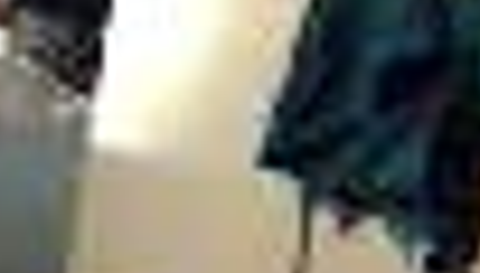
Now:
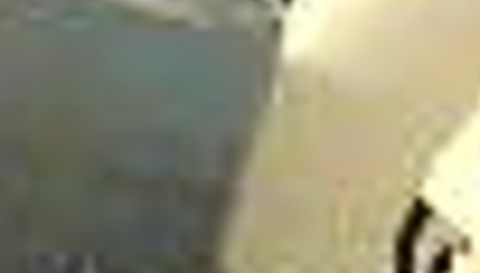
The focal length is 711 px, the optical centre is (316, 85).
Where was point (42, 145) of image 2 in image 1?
out of view
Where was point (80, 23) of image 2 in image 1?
out of view
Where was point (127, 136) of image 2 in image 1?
out of view
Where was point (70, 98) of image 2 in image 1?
out of view
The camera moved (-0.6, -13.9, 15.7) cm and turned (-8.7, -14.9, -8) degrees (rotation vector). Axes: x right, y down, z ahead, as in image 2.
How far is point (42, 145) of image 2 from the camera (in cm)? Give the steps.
Same point in image 1: out of view, so can't triangulate
Depth: about 223.1 cm
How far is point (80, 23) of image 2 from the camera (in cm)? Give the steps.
Same point in image 1: out of view, so can't triangulate
Depth: about 220.0 cm
